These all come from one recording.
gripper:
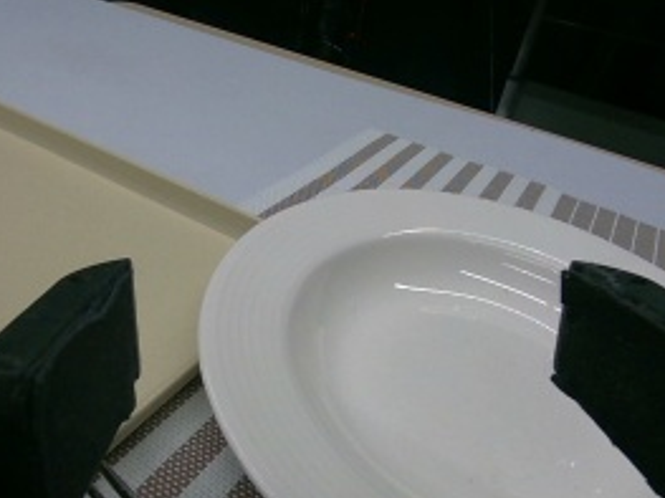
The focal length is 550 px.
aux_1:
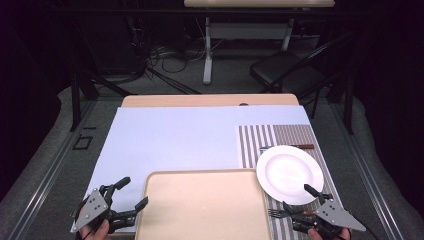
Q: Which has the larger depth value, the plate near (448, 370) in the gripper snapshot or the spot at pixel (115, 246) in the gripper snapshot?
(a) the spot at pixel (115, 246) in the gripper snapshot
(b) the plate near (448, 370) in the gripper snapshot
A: a
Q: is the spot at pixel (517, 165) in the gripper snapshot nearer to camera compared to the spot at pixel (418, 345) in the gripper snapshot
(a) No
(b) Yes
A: a
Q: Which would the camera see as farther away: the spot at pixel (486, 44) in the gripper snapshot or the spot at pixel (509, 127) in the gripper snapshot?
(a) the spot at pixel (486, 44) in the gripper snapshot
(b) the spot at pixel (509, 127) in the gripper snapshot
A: a
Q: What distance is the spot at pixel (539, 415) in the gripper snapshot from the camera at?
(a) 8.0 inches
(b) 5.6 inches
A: a
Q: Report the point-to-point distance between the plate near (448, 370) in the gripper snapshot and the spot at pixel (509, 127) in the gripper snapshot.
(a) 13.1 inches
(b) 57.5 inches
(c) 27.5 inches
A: a
